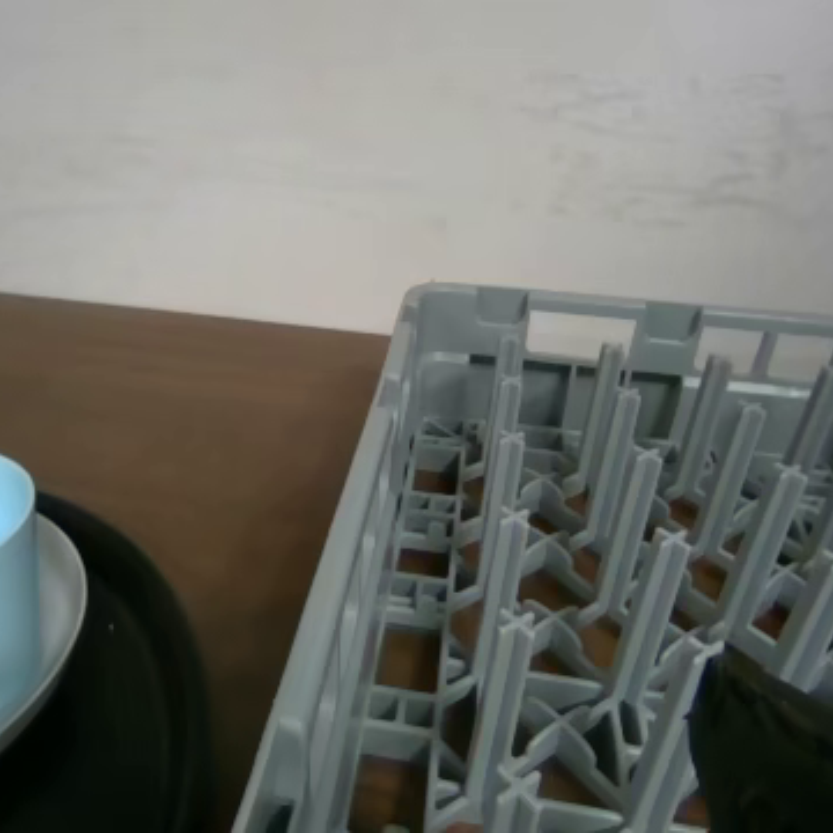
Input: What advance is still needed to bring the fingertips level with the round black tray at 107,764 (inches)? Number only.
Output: 4.8
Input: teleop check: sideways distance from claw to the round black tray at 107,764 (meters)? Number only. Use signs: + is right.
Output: -0.081
